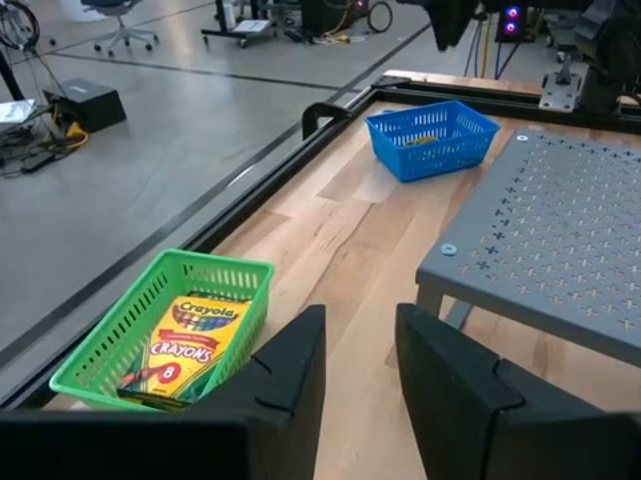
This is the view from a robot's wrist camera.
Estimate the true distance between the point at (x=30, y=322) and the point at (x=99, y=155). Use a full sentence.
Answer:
The point at (x=99, y=155) lies at a distance from the point at (x=30, y=322) of about 1.38 m.
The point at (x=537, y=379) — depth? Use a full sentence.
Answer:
The camera depth at the point at (x=537, y=379) is 0.07 m.
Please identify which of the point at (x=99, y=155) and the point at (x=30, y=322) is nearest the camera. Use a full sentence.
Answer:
From the camera's viewpoint, the closer of the point at (x=99, y=155) and the point at (x=30, y=322) is the point at (x=30, y=322).
